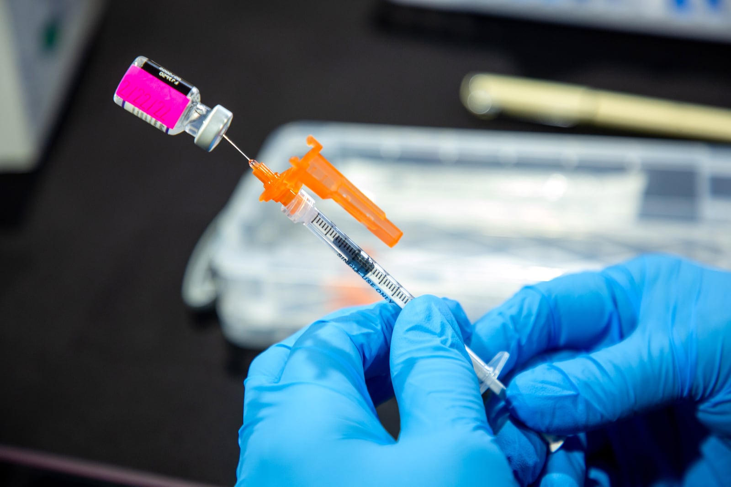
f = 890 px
### wondering how long the orange needle safety shield is
The estimate for the length of the orange needle safety shield is 50 millimeters.

### How far off is the pink vial label from whoever took this picture?
Relative to the camera, the pink vial label sits at a depth of 250 millimeters.

### What's the camera depth reading for the orange needle safety shield?
The orange needle safety shield appears at a camera distance of 266 millimeters.

